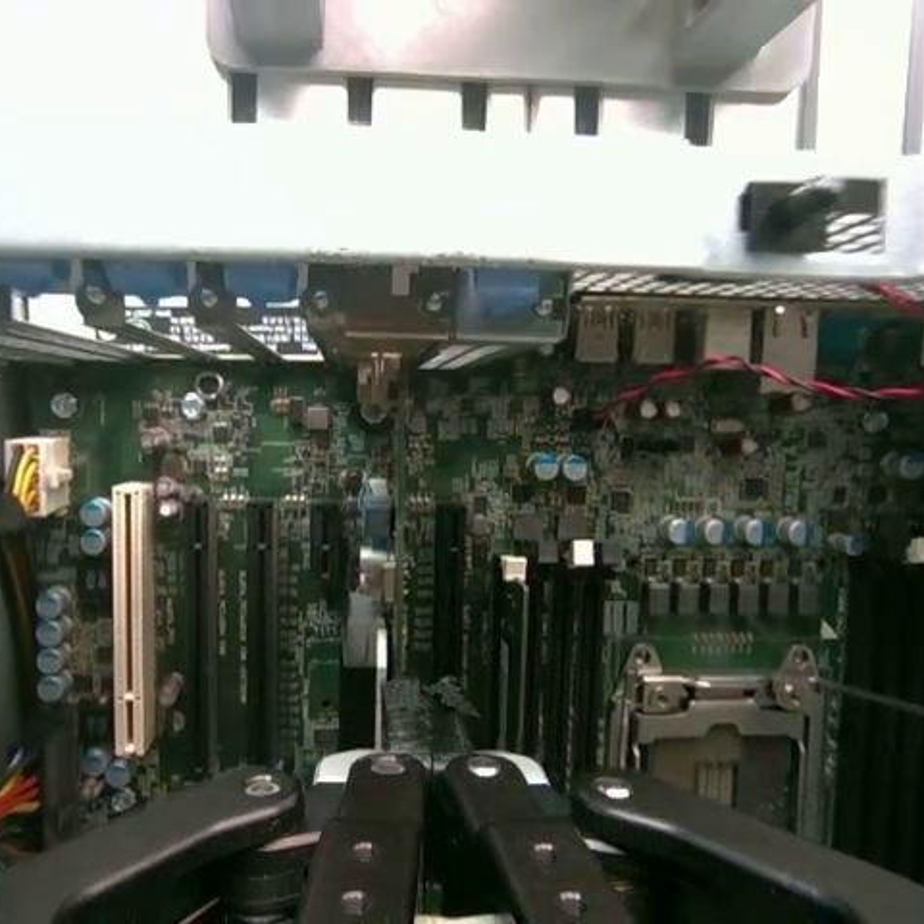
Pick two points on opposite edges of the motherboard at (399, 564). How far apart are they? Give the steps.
Physical size ≈ 27.5 cm
Opposite edges: (37, 558), (852, 573)
Size in pixels = √((852 - 37)² + (573 - 558)²) = 815 px
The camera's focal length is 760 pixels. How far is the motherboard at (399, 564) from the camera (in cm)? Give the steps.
Depth = focal length · physical size / size in pixels = 760 · 27.5 / 815 = 25.6 cm
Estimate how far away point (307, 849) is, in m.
0.09
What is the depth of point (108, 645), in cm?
25.0
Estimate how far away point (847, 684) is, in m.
0.26
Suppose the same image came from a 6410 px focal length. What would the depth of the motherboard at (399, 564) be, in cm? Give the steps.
Depth = focal length · physical size / size in pixels = 6410 · 27.5 / 815 = 216.3 cm
